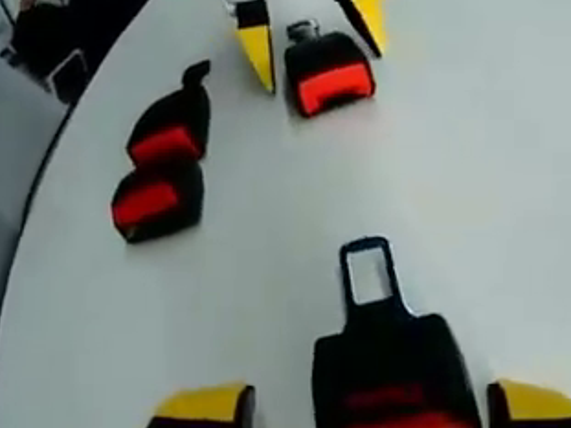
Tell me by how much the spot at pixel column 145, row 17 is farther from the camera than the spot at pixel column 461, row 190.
About 45.6 centimetres
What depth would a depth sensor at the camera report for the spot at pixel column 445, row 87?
About 21.9 centimetres
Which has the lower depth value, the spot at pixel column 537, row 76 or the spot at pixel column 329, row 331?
The spot at pixel column 329, row 331
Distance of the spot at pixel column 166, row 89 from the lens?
About 35.2 centimetres
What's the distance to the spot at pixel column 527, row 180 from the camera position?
About 15.8 centimetres
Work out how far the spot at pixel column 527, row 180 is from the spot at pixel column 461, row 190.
About 3.4 centimetres
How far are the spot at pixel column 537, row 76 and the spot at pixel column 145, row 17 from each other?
About 66.3 centimetres
